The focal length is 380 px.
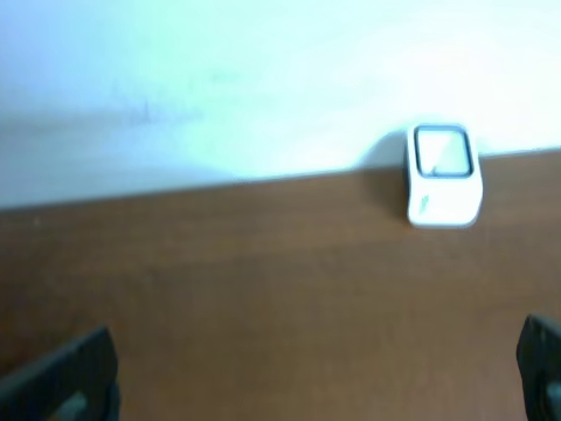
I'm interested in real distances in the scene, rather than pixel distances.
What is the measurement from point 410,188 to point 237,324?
26.8 cm

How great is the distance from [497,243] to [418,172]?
135 mm

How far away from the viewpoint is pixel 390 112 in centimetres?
53.2

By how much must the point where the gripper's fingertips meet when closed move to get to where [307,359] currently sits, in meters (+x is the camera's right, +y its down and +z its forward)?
(0.022, 0.118, 0.290)

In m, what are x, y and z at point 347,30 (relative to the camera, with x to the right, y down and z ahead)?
(0.082, -0.218, 0.454)

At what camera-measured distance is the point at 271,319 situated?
42.1 cm

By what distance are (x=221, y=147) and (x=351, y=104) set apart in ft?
0.641

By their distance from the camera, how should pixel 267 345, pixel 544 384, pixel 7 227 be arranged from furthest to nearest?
pixel 7 227 > pixel 267 345 > pixel 544 384

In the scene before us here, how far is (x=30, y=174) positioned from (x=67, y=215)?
0.076 meters

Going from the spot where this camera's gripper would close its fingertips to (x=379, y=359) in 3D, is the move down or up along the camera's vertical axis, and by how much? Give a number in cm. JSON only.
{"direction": "down", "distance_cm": 11.7}

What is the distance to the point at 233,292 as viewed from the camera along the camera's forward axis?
452 millimetres

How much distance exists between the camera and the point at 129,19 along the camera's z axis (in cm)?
44.0

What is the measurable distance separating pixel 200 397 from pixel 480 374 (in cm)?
27.3

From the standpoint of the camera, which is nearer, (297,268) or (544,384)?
(544,384)

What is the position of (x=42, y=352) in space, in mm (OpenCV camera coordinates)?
(-254, 152, 423)

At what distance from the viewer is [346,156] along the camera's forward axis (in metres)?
0.579

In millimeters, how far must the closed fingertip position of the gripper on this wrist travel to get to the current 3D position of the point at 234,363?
324

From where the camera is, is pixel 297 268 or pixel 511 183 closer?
pixel 297 268

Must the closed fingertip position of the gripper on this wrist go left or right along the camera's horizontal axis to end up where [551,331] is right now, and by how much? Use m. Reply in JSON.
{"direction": "right", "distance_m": 0.050}

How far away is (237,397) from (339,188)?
0.319m

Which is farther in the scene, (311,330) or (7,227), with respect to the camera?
(7,227)

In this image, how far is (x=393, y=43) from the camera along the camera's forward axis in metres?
0.467

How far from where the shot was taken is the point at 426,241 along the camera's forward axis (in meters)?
0.478

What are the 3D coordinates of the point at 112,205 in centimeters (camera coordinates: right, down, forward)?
(-25.1, -0.8, 58.9)

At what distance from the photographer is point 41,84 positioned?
1.595 ft

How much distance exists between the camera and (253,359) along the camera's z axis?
0.391 m

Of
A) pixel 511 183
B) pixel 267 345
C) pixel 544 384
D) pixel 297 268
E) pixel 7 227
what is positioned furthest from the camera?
pixel 7 227
